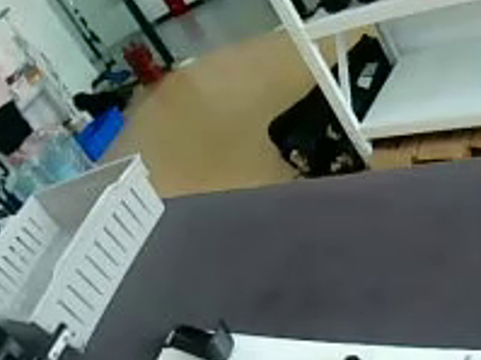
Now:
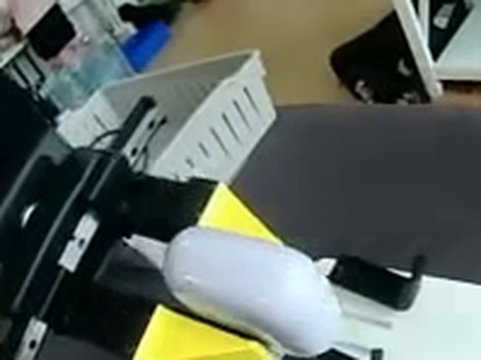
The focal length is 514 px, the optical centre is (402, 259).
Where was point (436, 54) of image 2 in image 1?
[361, 115]
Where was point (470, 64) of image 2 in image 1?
[394, 120]
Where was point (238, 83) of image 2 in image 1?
[122, 186]
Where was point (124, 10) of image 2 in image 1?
[79, 99]
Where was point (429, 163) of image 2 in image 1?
[263, 239]
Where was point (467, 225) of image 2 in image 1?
[282, 291]
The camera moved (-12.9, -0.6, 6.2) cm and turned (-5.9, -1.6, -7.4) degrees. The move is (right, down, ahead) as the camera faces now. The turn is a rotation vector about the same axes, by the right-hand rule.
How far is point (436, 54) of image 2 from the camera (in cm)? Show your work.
Match in image 1: (361, 115)
Lens distortion: too large to triangulate
Depth by eye ~ 163.3 cm
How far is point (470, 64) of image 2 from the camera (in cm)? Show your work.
Match in image 1: (394, 120)
Lens distortion: too large to triangulate
Depth by eye ~ 154.7 cm
